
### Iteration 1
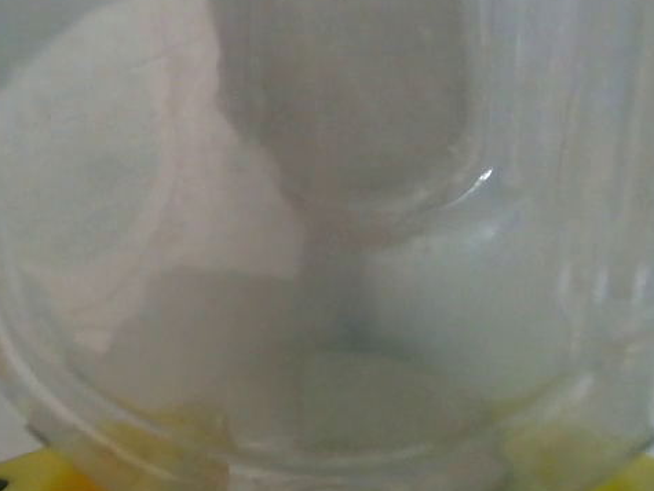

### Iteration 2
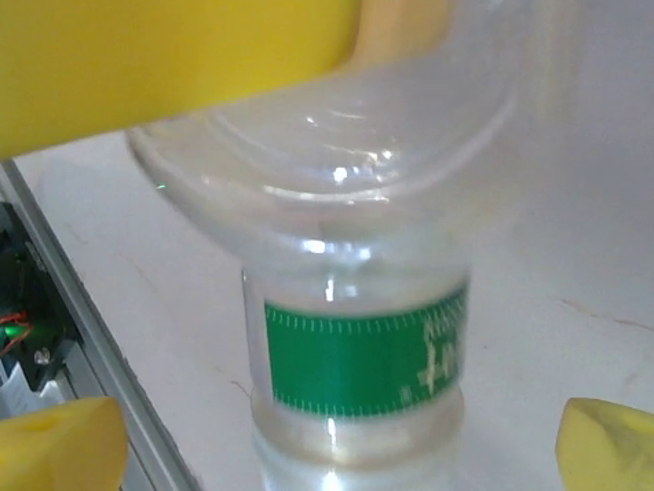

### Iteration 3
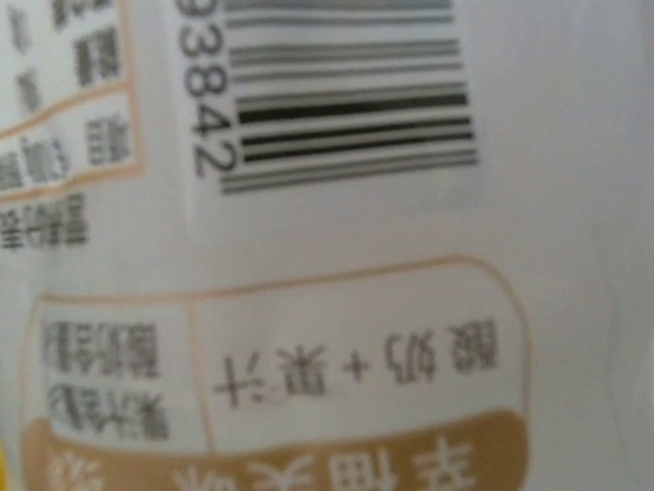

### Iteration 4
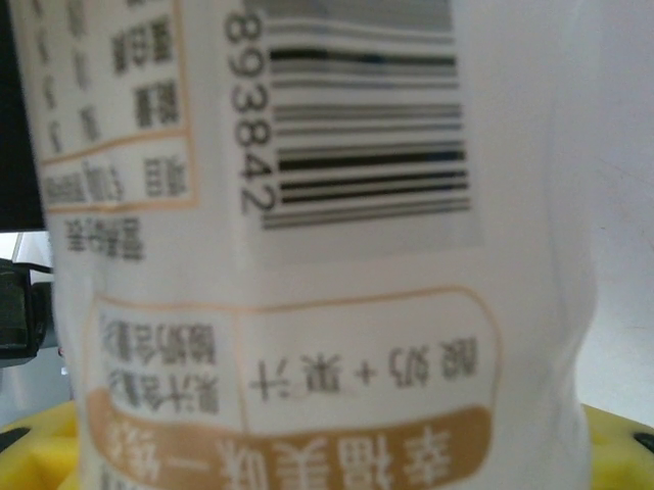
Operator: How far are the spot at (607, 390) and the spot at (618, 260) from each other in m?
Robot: 0.049 meters.
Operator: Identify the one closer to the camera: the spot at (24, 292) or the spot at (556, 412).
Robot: The spot at (556, 412).
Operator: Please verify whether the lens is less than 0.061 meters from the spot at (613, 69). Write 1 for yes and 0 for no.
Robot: 0
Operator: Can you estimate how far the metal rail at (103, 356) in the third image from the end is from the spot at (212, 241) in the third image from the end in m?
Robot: 0.141 meters.
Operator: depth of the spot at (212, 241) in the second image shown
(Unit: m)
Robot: 0.341 meters.
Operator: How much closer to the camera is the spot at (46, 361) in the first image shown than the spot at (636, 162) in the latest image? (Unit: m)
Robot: 0.036 meters.
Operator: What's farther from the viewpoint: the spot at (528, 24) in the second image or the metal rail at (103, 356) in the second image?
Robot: The metal rail at (103, 356) in the second image.
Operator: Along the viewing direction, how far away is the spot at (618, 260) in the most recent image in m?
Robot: 0.149 meters.
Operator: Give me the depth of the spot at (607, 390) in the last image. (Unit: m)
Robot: 0.150 meters.
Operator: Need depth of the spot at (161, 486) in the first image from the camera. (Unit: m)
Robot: 0.066 meters.
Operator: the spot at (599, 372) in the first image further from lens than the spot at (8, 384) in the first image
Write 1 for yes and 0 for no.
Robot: 0
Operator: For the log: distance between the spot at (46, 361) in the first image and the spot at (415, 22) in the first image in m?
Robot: 0.095 meters.
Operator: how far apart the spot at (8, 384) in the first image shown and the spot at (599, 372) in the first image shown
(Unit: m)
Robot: 0.116 meters.
